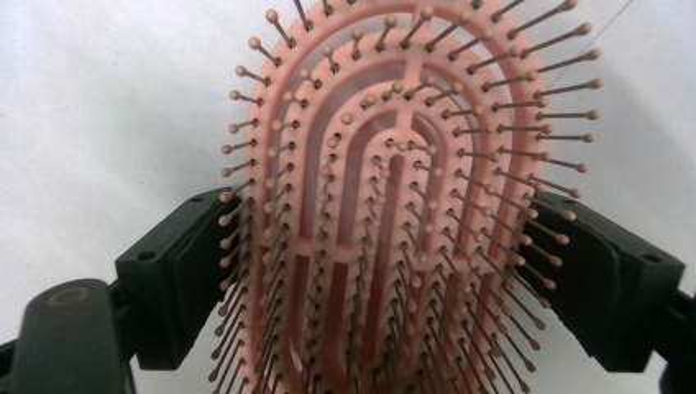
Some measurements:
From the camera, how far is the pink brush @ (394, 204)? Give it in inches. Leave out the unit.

3.1

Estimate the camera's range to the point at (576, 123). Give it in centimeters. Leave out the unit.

9.3

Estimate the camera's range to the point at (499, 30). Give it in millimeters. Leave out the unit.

71

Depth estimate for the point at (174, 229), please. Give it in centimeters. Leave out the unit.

6.7

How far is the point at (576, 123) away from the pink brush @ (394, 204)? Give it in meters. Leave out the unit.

0.056

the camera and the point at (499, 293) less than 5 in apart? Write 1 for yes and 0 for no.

1

